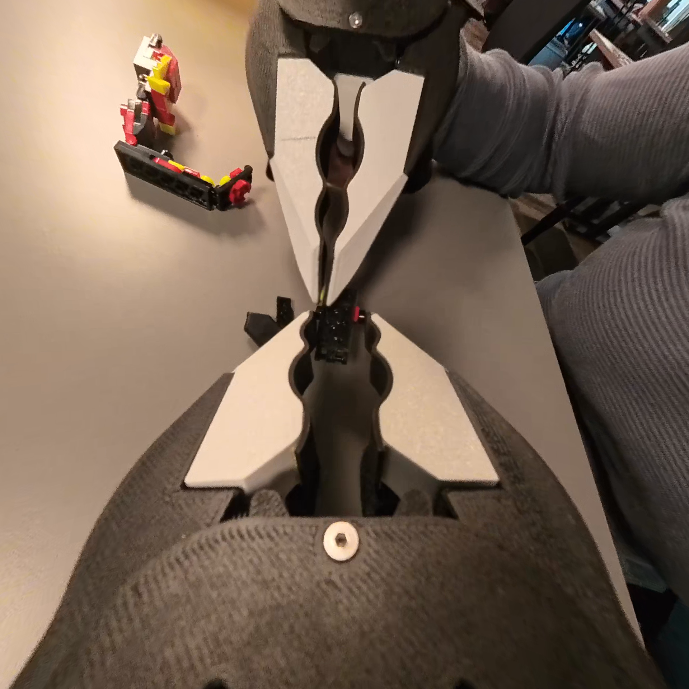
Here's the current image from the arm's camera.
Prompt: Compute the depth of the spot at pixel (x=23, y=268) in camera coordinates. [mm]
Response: roughly 126 millimeters

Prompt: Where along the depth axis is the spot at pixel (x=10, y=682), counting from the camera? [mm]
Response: roughly 84 millimeters

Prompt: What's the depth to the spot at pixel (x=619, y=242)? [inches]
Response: roughly 9.7 inches

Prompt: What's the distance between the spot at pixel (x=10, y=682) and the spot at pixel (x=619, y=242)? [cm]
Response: roughly 41.3 centimeters

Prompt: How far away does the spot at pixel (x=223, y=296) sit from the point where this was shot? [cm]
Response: roughly 15.7 centimeters

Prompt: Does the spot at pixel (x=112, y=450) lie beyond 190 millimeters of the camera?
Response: no

